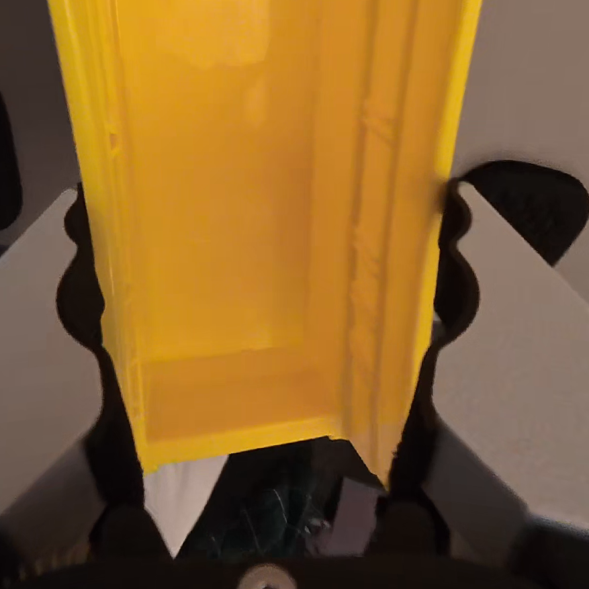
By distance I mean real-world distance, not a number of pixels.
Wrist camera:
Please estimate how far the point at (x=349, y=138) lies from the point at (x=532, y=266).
Around 10.4cm, point to point.
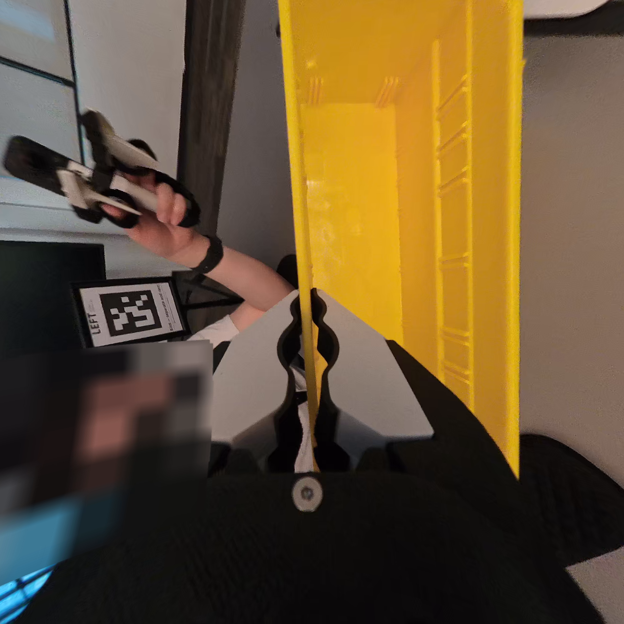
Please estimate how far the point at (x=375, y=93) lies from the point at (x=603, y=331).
Around 32.7cm, point to point.
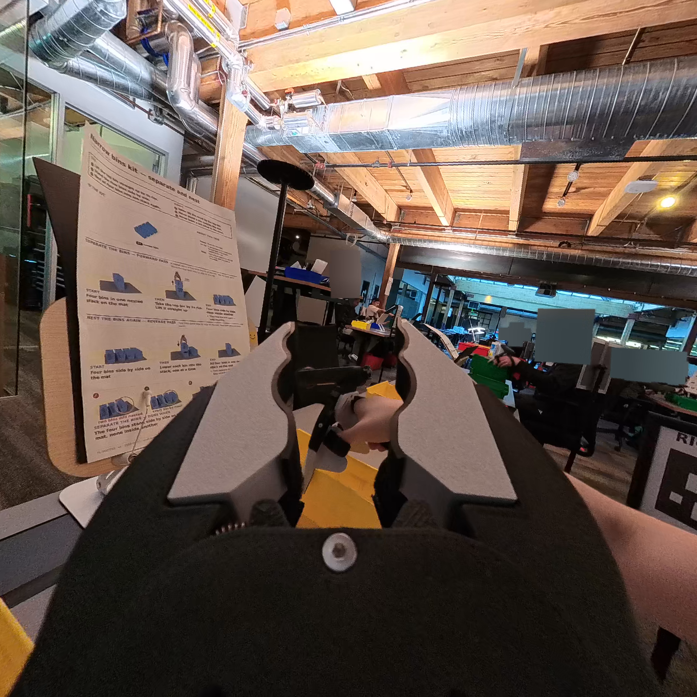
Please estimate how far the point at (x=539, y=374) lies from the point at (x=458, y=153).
Around 348.2cm, point to point.
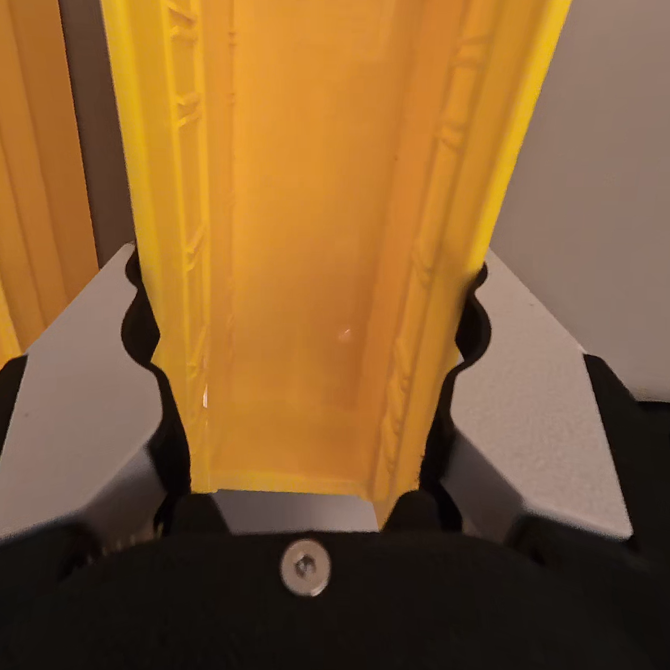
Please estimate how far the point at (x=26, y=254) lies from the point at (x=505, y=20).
Around 20.4cm, point to point.
